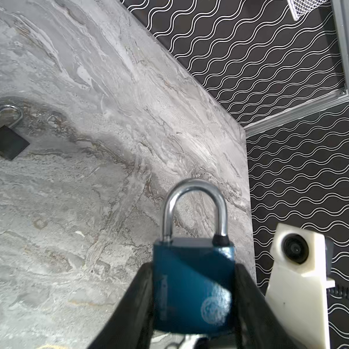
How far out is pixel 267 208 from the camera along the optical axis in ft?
2.386

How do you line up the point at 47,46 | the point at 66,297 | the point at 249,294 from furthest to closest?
the point at 47,46
the point at 66,297
the point at 249,294

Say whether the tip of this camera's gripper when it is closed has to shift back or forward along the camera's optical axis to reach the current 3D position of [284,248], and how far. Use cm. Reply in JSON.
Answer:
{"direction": "forward", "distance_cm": 5.7}

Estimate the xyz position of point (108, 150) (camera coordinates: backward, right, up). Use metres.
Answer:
(-0.358, -0.114, 0.042)

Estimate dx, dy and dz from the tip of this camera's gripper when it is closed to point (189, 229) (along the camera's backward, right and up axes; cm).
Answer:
(-36.8, 2.7, -7.4)

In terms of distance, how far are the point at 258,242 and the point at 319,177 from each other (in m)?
0.308

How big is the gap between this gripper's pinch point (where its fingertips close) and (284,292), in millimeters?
109

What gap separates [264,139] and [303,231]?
76.7cm

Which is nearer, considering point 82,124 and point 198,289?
point 198,289

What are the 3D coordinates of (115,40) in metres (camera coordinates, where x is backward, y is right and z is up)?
(-0.415, -0.122, 0.267)

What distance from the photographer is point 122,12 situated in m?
0.443

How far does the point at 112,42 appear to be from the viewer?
407mm

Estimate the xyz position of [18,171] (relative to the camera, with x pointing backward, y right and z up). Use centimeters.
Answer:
(-26.7, -19.3, 0.4)

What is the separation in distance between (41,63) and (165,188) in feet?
0.941

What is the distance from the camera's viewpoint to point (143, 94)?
0.443m

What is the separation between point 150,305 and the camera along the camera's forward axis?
0.270 ft

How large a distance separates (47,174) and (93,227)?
0.314 feet

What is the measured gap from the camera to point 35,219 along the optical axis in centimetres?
27.1

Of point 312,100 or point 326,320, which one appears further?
point 312,100

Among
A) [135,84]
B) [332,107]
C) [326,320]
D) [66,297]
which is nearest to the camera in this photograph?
[326,320]

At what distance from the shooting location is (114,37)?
0.413m

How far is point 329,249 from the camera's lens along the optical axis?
14.5cm

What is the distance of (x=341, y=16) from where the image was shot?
40.9 cm

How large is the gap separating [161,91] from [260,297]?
482 millimetres

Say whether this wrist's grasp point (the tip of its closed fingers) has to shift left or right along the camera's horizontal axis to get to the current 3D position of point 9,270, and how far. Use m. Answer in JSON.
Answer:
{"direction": "left", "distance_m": 0.192}

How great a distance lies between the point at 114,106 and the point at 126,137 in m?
0.059
